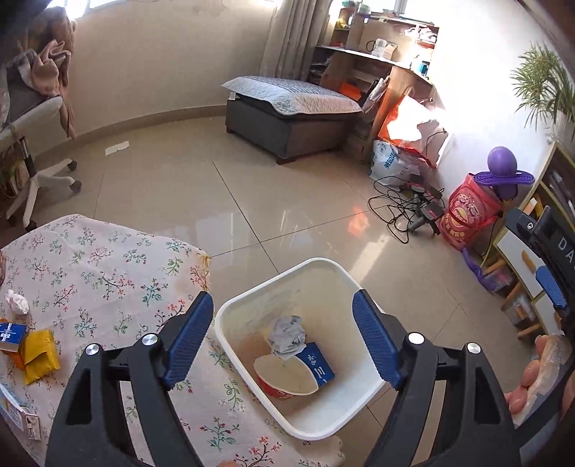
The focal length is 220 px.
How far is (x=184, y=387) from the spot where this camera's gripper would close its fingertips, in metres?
0.18

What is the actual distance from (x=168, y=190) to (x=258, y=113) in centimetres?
59.1

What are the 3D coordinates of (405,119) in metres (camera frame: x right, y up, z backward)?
(0.677, 0.660, -0.965)

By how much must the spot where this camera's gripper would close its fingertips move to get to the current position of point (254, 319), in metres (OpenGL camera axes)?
(-0.049, -0.103, -0.227)

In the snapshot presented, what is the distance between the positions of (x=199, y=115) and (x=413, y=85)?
60.33 inches

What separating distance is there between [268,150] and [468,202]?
3.564ft

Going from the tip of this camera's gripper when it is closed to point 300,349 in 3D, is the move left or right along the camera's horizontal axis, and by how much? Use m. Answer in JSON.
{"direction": "right", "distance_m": 0.034}

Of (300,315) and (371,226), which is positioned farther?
(371,226)

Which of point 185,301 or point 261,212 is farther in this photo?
point 261,212

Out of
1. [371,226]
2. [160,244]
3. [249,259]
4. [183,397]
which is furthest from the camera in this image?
[371,226]

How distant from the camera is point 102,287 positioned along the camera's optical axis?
0.24 metres

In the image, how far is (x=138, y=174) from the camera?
0.86m

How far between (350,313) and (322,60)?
171.6 cm

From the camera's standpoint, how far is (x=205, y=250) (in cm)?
65.4

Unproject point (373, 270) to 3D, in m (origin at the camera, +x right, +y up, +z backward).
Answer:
(0.308, -0.111, -0.712)

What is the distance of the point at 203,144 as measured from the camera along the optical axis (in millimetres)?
1124

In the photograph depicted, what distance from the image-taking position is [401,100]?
961 millimetres

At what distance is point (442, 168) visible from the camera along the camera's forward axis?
3.384 feet

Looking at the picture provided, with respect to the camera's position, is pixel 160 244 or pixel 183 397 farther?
pixel 160 244

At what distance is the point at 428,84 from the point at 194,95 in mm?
1612

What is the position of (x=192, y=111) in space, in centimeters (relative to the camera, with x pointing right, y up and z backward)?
(-69.4, 96.5, -138.5)

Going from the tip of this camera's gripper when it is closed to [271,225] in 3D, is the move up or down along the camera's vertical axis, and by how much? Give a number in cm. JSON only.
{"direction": "up", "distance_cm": 7.7}

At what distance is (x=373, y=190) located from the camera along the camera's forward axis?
108.2 centimetres

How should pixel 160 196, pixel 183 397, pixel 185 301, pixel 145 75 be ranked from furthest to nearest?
pixel 145 75
pixel 160 196
pixel 185 301
pixel 183 397

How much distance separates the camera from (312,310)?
1.431 ft

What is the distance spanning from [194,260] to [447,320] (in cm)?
82.9

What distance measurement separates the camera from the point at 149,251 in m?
0.31
